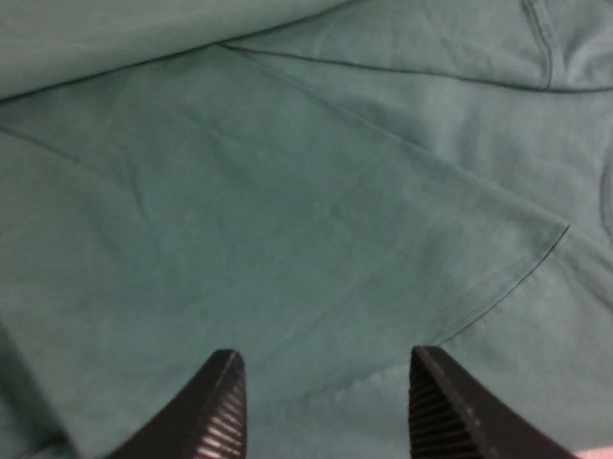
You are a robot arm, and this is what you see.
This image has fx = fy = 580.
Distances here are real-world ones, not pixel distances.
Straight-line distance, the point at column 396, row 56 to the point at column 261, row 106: 8.5 cm.
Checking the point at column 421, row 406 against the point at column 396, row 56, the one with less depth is the point at column 421, row 406.
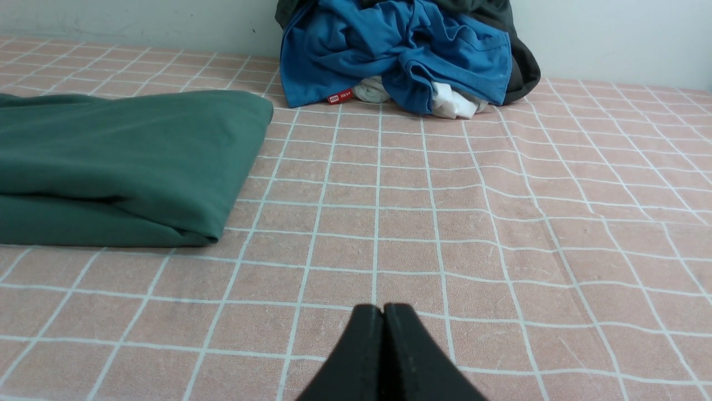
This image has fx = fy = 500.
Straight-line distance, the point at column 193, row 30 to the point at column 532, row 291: 61.4 cm.
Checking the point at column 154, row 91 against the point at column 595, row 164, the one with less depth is the point at column 595, row 164.
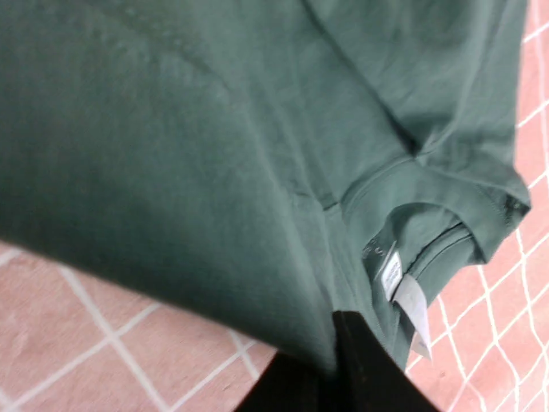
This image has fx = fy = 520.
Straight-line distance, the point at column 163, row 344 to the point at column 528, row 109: 26.5 cm.
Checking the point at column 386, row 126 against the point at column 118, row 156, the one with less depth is the point at column 118, row 156.
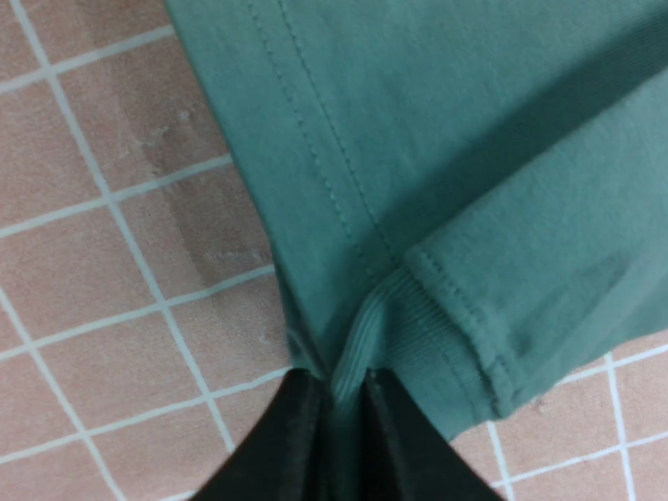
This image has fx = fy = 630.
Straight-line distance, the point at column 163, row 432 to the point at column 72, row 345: 4.7 cm.
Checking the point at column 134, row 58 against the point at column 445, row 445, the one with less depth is the point at column 445, row 445.
